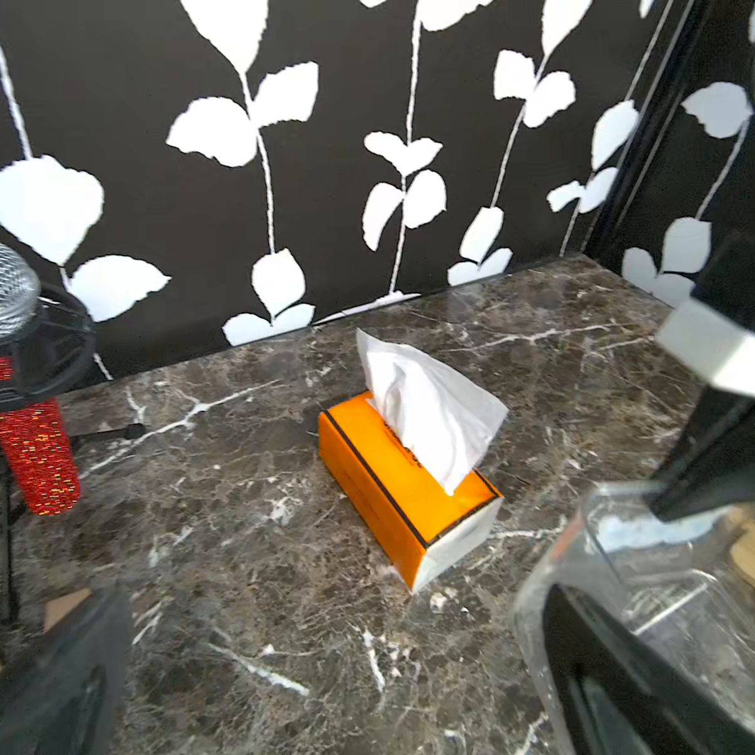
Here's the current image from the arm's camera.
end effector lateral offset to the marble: left: 4 cm
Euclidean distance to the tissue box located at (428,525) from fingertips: 25 cm
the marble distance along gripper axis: 14 cm
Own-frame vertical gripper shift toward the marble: down
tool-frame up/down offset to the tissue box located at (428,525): down: 16 cm
